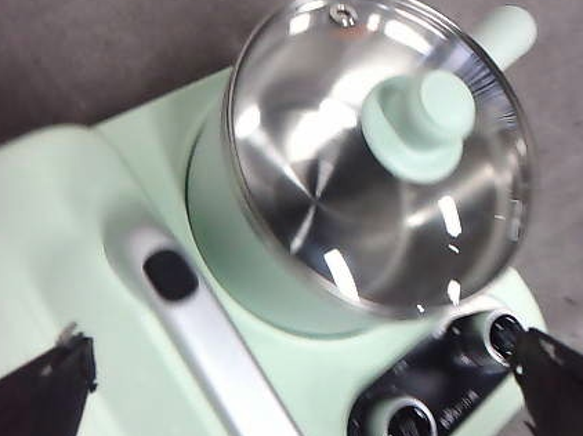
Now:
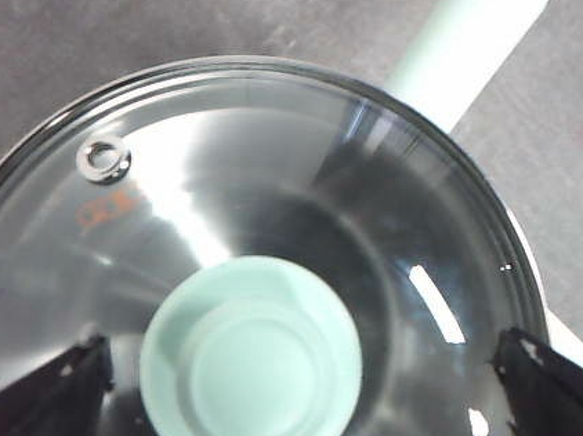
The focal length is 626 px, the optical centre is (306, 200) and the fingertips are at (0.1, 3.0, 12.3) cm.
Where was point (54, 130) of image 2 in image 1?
[312, 0]
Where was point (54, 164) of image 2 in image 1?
[315, 12]
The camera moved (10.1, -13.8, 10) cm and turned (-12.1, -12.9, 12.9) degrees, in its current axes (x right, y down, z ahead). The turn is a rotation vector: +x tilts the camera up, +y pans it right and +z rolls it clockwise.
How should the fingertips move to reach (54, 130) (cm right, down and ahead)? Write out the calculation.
In image 1: (312, 0)
Lens distortion: small
Without the rotation = (312, 0) rotated by (12.1, 12.9, -12.9) degrees = (395, -177)
Parallax in x = 395 − 54 = 341 px
Pixels from centre = 395 − 306 = 89 px
Depth = (focal length × move right − pixels from centre × move ahead) ÷ parallax = (626 × 10.1 − 89 × 10) ÷ 341 = (6322.6 − 890) ÷ 341 = 5432.6 ÷ 341 = 15.9 cm
Right of the camera = (x − centre x) × depth ÷ focal length = (54 − 306) × 15.9 ÷ 626 = -6.4 cm
Down from the camera = (y − centre y) × depth ÷ focal length = (130 − 200) × 15.9 ÷ 626 = -1.8 cm
From the fingertips = (right, down, depth) − fingertips = (-6.4, -1.8, 15.9) − (0.1, 3.0, 12.3) = (-6.5, -4.8, 3.6) cm
Between the fingers? no
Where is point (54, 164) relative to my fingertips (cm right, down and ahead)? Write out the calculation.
In image 1: (315, 12)
Lens distortion: small
Without the rotation = (315, 12) rotated by (12.1, 12.9, -12.9) degrees = (402, -164)
Parallax in x = 402 − 54 = 348 px
Pixels from centre = 402 − 306 = 96 px
Depth = (focal length × move right − pixels from centre × move ahead) ÷ parallax = (626 × 10.1 − 96 × 10) ÷ 348 = (6322.6 − 960) ÷ 348 = 5362.6 ÷ 348 = 15.4 cm
Right of the camera = (x − centre x) × depth ÷ focal length = (54 − 306) × 15.4 ÷ 626 = -6.2 cm
Down from the camera = (y − centre y) × depth ÷ focal length = (164 − 200) × 15.4 ÷ 626 = -0.9 cm
From the fingertips = (right, down, depth) − fingertips = (-6.2, -0.9, 15.4) − (0.1, 3.0, 12.3) = (-6.3, -3.9, 3.1) cm
Between the fingers? no
